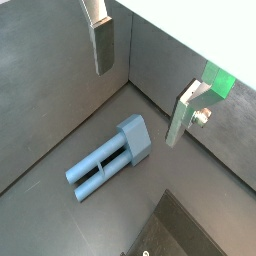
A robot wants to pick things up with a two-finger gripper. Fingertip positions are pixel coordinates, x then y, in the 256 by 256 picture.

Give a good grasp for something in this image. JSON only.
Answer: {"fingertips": [[106, 134], [121, 170]]}

